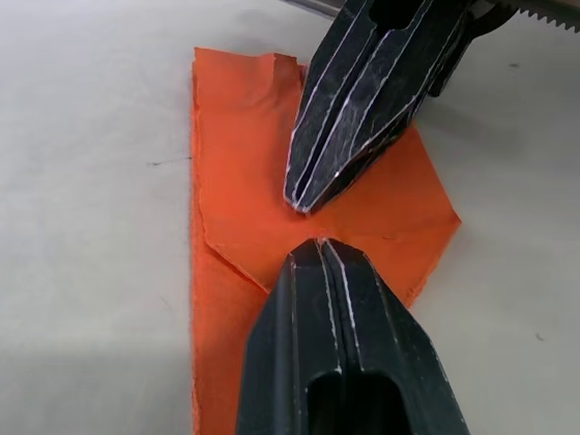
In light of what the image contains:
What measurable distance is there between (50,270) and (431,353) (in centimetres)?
8.7

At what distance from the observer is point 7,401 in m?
0.08

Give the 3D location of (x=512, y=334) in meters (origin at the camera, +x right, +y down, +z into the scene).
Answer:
(0.052, 0.027, 0.093)

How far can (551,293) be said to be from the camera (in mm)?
100

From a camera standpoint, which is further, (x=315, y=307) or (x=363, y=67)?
(x=363, y=67)

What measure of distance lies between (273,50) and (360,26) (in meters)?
0.06

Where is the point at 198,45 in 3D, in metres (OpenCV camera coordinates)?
(-0.034, -0.064, 0.153)

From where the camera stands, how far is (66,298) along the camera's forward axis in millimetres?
92

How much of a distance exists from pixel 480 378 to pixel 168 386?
2.60 inches

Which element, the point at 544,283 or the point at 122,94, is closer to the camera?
the point at 544,283

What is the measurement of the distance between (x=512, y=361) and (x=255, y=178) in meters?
0.08

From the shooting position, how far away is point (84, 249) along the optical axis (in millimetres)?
100

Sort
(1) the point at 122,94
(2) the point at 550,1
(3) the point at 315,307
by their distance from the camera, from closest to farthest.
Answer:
(3) the point at 315,307 → (2) the point at 550,1 → (1) the point at 122,94

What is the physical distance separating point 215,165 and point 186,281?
0.118ft

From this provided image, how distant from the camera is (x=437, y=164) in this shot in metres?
0.12

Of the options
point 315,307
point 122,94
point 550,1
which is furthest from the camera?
point 122,94

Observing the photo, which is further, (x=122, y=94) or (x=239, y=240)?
(x=122, y=94)

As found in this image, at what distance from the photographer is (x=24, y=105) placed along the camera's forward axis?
0.13 m

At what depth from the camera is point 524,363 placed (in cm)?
9.0

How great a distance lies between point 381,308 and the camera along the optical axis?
6.6 centimetres

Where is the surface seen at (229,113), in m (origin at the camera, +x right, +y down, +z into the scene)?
(-0.019, -0.032, 0.127)

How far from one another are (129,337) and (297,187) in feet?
0.17

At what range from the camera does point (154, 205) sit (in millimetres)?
109
